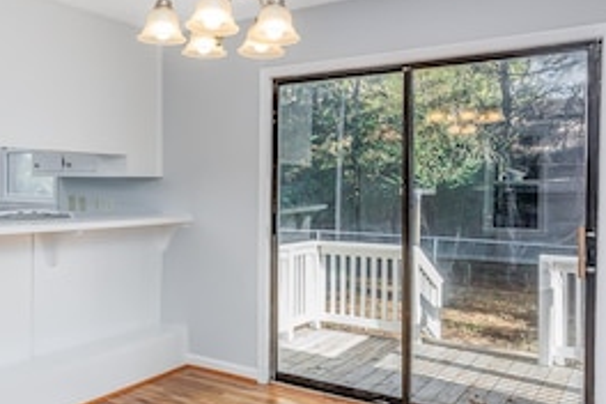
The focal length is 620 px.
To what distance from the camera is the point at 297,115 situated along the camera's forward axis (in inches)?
164

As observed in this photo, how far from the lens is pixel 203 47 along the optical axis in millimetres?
2267

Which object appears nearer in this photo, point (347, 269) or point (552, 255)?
point (552, 255)

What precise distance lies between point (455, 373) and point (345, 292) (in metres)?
0.80

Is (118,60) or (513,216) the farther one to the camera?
(118,60)

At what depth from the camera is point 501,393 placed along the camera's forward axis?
3.66 meters

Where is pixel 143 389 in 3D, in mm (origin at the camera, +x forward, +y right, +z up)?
(3959, -1083, -1243)

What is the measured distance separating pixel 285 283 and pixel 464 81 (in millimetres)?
1707

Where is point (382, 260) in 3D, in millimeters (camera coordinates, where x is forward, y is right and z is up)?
(3926, 443, -361)

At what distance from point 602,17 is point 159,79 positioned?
2.81 m

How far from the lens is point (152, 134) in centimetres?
449

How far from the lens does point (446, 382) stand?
3788mm

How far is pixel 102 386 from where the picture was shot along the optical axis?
3708mm

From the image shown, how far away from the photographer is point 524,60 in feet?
11.5

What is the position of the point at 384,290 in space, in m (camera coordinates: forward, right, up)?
(3.93, 0.46, -0.54)

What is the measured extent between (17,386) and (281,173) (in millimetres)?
2127

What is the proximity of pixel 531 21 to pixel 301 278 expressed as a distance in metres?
2.05

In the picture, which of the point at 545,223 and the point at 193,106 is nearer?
the point at 545,223

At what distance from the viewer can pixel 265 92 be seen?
13.6ft

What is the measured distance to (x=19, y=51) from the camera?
3.43 meters

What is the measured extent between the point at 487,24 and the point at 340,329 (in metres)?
2.06
